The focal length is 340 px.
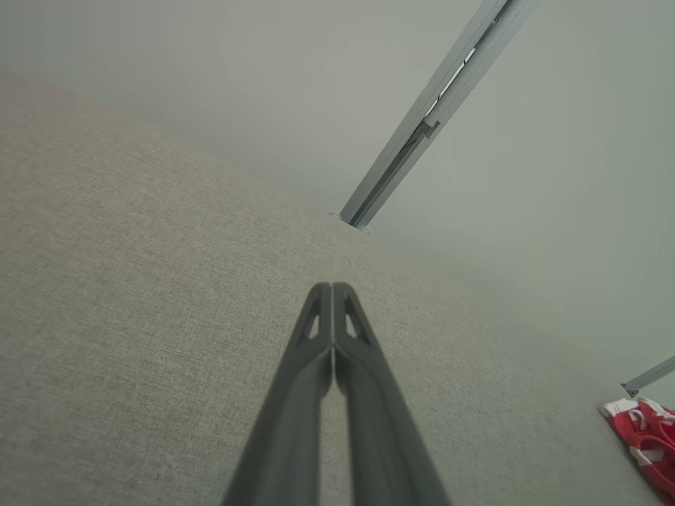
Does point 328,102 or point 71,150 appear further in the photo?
point 328,102

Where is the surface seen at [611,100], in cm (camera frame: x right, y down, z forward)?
(51.2, -28.5, 63.1)

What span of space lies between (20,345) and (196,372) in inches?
3.32

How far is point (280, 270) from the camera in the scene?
29.9 cm

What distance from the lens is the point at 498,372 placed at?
1.205 ft

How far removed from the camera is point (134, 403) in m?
0.169

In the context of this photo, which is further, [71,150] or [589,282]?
[589,282]

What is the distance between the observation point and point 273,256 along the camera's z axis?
0.312 meters

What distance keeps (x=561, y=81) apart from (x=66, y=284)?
78.0 centimetres

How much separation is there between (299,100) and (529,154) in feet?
1.536

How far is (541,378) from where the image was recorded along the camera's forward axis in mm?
418

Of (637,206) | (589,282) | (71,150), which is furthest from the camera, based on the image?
(589,282)

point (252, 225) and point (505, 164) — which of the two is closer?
point (252, 225)

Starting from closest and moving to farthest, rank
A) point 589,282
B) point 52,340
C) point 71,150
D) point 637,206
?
point 52,340 < point 71,150 < point 637,206 < point 589,282

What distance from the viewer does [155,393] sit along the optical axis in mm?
177

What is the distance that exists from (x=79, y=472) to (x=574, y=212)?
0.911 m

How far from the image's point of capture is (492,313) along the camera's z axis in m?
0.496

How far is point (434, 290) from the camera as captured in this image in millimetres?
442

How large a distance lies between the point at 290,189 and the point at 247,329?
21.96 inches

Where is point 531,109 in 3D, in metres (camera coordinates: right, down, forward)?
(0.369, -0.273, 0.650)

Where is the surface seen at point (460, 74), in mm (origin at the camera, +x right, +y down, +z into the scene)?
(225, -323, 629)

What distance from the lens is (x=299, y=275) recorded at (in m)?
0.310

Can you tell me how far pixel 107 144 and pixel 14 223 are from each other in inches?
5.45
